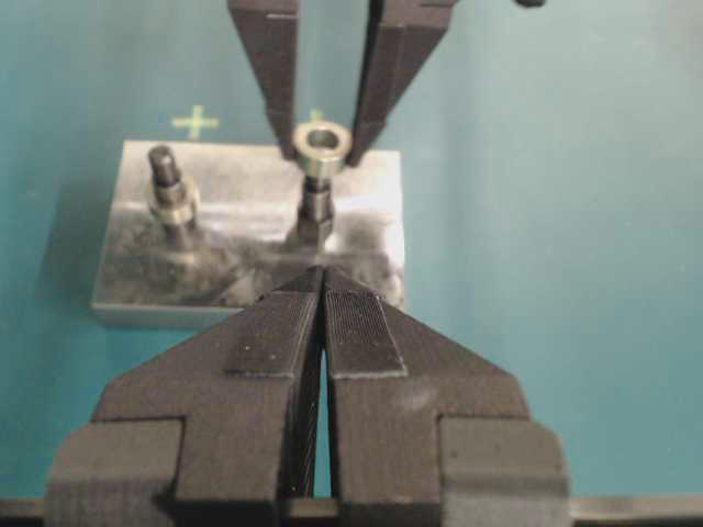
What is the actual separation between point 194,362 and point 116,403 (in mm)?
13

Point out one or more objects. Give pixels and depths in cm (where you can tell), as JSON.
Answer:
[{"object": "washer", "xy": [321, 149]}, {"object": "dark shaft", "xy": [315, 212], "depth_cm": 32.5}, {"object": "metal block", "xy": [243, 235], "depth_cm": 34.3}]

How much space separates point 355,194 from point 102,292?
13.2 centimetres

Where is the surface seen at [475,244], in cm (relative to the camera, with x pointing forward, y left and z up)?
(37.0, -7.2, 0.8)

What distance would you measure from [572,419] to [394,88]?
18.1cm

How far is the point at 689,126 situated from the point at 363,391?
1.320 ft

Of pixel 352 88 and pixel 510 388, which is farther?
pixel 352 88

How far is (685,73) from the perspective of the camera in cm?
43.6

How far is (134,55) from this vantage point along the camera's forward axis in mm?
426

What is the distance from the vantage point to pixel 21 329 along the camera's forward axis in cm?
33.8

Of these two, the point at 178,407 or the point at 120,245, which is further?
the point at 120,245

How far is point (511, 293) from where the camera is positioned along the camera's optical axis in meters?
0.357

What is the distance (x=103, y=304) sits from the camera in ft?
1.059

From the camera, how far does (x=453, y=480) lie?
0.072m

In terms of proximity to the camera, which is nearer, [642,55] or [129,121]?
[129,121]

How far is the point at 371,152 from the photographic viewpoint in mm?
369

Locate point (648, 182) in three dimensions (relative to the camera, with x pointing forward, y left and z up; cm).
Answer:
(39.4, -17.5, 4.3)

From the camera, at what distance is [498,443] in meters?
0.075
